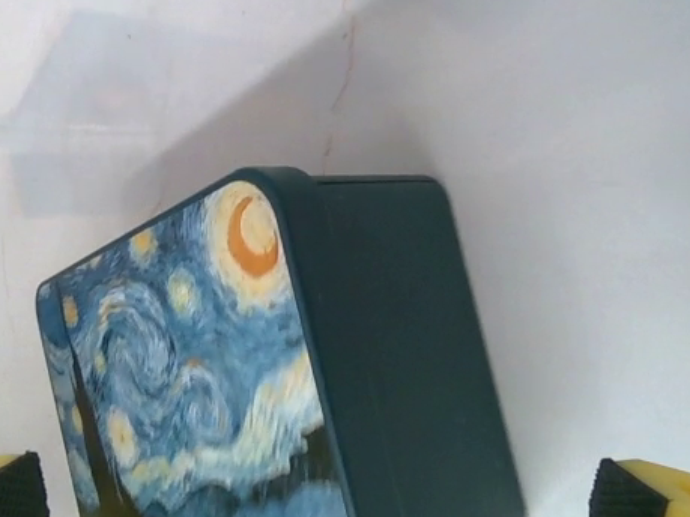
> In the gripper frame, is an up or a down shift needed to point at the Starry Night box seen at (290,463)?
Down.
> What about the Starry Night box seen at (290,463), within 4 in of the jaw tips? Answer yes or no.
Yes.
